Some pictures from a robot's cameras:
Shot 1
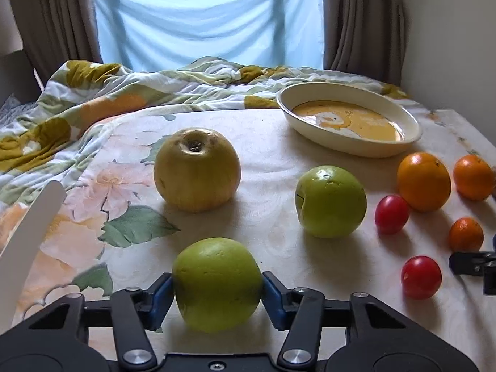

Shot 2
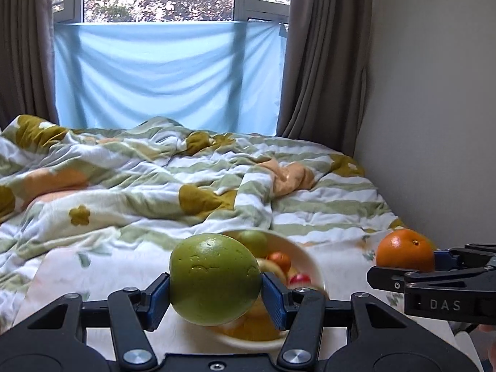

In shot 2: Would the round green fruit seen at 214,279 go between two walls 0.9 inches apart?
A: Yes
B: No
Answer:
B
